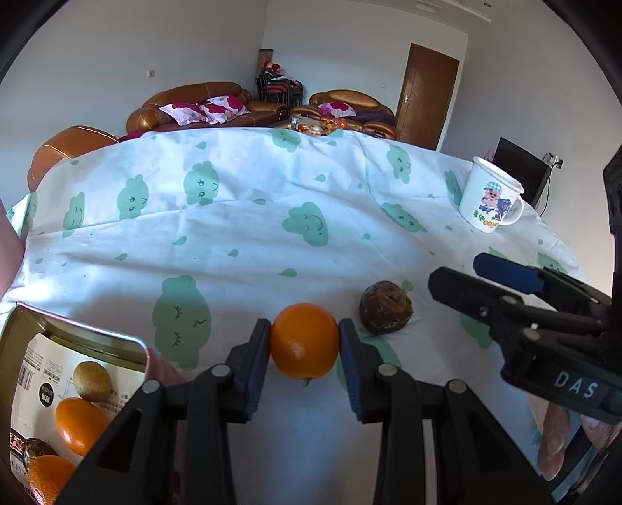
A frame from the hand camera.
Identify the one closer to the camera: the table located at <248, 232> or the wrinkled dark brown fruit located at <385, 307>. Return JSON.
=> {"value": "wrinkled dark brown fruit"}
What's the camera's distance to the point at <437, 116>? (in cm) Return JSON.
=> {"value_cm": 303.0}
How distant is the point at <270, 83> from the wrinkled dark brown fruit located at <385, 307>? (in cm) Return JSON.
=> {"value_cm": 421.3}
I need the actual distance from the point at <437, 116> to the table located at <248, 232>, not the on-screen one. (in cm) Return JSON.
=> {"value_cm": 447.0}
